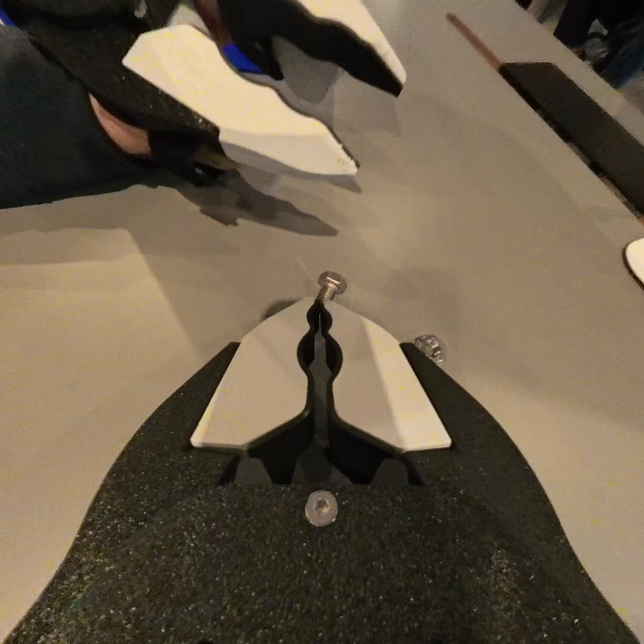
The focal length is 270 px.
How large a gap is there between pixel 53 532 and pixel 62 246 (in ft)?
0.478

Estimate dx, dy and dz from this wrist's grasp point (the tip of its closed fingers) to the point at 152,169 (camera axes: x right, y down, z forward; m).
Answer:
(-0.118, -0.097, 0.047)

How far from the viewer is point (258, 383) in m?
0.079

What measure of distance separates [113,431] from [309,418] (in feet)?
0.373

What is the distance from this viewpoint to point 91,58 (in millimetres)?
96

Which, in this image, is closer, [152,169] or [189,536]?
[189,536]

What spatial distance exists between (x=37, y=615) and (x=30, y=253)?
7.42 inches

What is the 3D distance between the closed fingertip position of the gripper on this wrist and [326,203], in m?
0.102

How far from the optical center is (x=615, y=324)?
202mm

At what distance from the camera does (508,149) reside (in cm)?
27.3

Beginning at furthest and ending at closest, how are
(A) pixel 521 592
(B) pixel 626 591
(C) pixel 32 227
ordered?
1. (C) pixel 32 227
2. (B) pixel 626 591
3. (A) pixel 521 592

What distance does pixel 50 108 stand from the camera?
14.1 centimetres

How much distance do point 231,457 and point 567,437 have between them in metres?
0.198

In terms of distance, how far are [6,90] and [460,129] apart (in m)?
0.337

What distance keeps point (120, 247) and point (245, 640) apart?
0.192 metres

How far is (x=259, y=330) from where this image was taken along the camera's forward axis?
3.95 inches

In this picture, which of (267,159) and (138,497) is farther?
(267,159)

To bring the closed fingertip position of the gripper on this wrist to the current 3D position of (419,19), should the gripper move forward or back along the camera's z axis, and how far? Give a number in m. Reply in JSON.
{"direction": "forward", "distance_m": 0.217}

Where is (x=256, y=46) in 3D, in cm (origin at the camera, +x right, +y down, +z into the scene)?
(-3.1, -13.0, 12.8)

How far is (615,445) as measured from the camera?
16.4cm

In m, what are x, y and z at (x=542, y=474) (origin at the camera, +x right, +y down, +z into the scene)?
(0.123, 0.085, 0.150)

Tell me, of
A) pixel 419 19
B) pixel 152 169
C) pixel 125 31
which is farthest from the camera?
pixel 419 19

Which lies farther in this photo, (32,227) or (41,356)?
(32,227)

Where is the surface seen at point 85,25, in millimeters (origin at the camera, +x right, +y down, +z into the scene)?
(-84, -105, 95)

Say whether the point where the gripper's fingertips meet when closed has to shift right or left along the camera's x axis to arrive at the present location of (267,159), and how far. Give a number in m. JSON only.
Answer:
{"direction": "left", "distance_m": 0.022}

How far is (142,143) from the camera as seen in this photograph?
5.75 inches

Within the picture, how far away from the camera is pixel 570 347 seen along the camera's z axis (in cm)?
18.8
